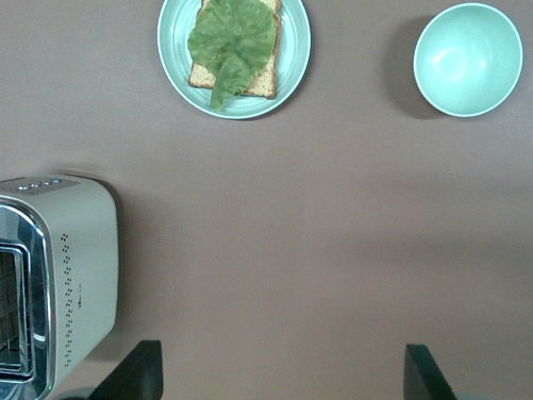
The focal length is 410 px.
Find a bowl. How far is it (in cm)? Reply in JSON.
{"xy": [468, 57], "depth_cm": 54.8}
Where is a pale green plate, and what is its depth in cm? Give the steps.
Location: (182, 3)
Opposite edges: (157, 38), (311, 38)
Size in pixels = 311 - 157 = 154 px
True size ~ 20.0 cm
Distance = focal length * true size / size in pixels = 410 * 20.0 / 154 = 53.2 cm
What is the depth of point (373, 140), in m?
0.582
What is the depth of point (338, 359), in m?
0.650
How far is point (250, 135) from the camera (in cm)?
58.1
